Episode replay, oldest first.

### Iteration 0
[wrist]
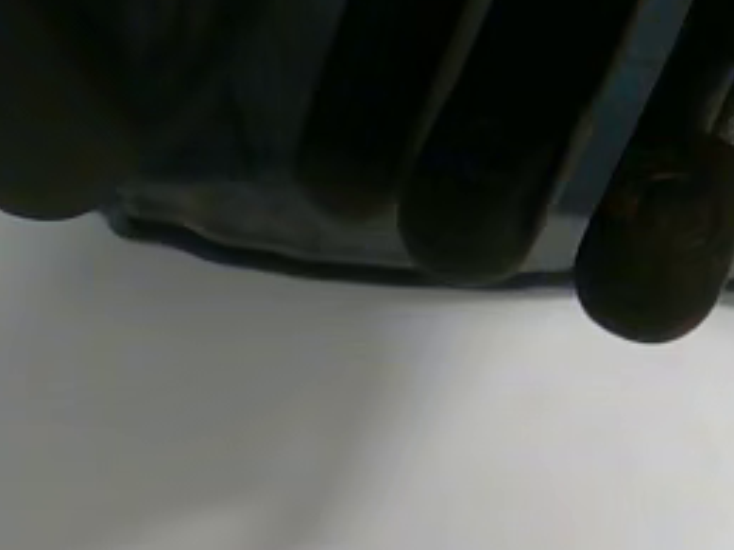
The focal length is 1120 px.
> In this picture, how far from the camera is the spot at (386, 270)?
In this image, the depth of the spot at (386, 270) is roughly 228mm.

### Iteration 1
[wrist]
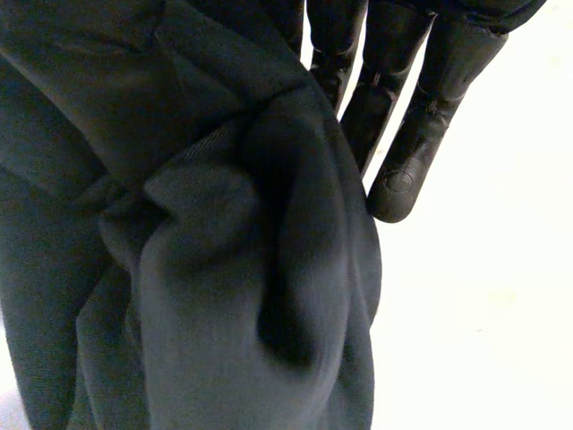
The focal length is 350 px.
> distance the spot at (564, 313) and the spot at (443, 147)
The spot at (564, 313) and the spot at (443, 147) are 256mm apart.
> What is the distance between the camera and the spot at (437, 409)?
From the lens, the spot at (437, 409) is about 461mm away.
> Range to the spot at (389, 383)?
Seen from the camera, the spot at (389, 383) lies at a depth of 401mm.

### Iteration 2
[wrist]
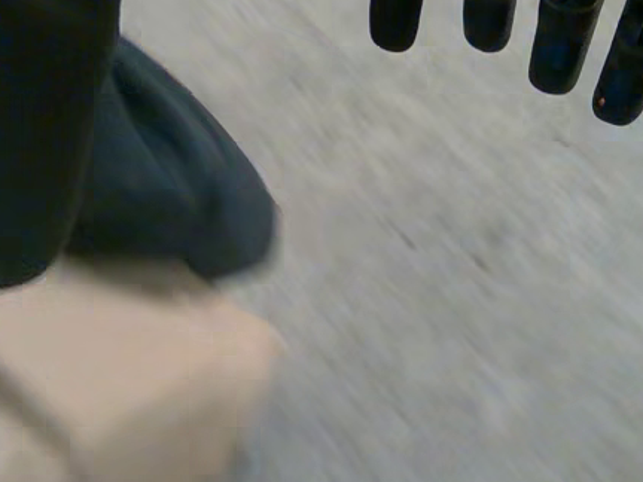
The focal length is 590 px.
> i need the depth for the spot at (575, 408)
Seen from the camera, the spot at (575, 408) lies at a depth of 544mm.
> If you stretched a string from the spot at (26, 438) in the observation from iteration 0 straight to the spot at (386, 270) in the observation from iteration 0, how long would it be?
Between the spot at (26, 438) in the observation from iteration 0 and the spot at (386, 270) in the observation from iteration 0, the distance is 81mm.
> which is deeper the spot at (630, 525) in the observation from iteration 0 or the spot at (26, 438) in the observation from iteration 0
In terms of distance to the camera, between the spot at (630, 525) in the observation from iteration 0 and the spot at (26, 438) in the observation from iteration 0 the larger belongs to the spot at (630, 525) in the observation from iteration 0.
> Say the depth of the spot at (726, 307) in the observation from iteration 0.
From where the picture was taken, the spot at (726, 307) in the observation from iteration 0 is about 277mm away.
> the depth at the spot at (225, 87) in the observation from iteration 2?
In camera coordinates, the spot at (225, 87) in the observation from iteration 2 has a depth of 620mm.
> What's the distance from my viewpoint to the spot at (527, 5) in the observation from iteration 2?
The spot at (527, 5) in the observation from iteration 2 is at a depth of 568mm.
